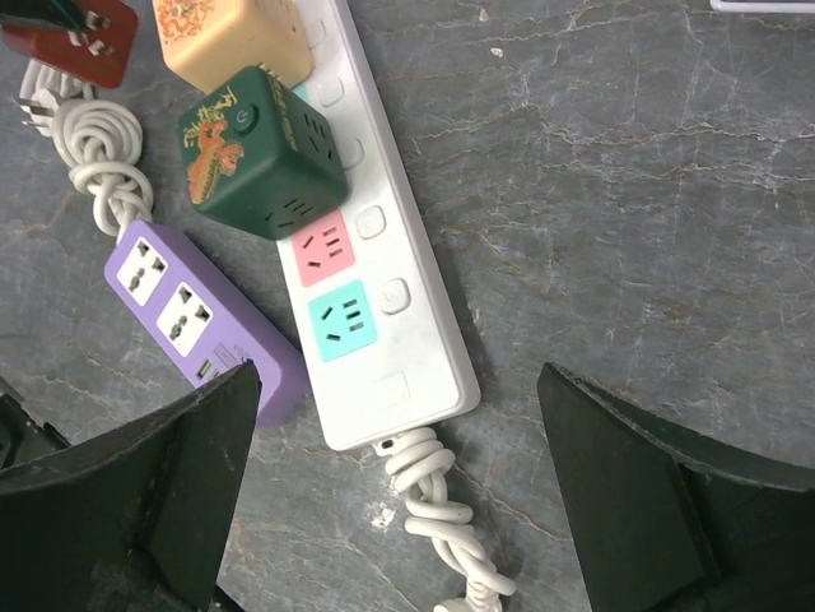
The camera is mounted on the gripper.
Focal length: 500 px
> Could a small leftward step, from the camera's view, help line the gripper up with the red plug @ (94,54)?
yes
> To increase the gap between the green plug @ (259,149) and the white power strip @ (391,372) by moving only the green plug @ (259,149), do I sweep it right or left in the image?
left
> The red plug @ (94,54) would vanish from the frame earliest under a pan in which direction, right or left?
right
> Sweeping the green plug @ (259,149) away from the white power strip means moving it which way in the image, left or right?
left
> Lowering the maximum range of a depth filter until one of the white power strip or the red plug @ (94,54) is dropped, which goes first?
the red plug
> In a depth map from this camera where larger values mean farther, would the white power strip have a larger value than the red plug @ (94,54)?
no
